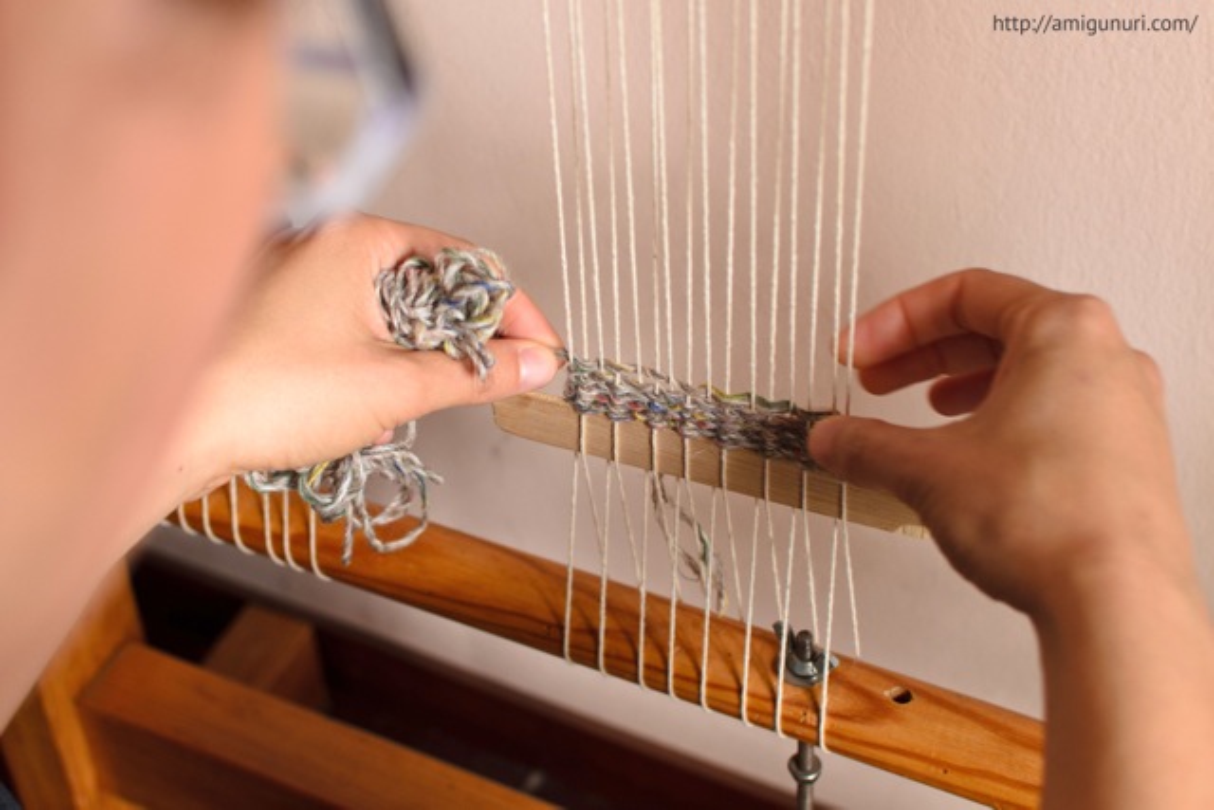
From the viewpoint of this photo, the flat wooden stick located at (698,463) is 77 cm away.
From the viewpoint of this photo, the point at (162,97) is 39 cm away.
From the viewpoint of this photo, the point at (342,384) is 74 cm away.
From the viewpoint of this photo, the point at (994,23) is 72 cm away.
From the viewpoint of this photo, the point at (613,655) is 81 cm away.
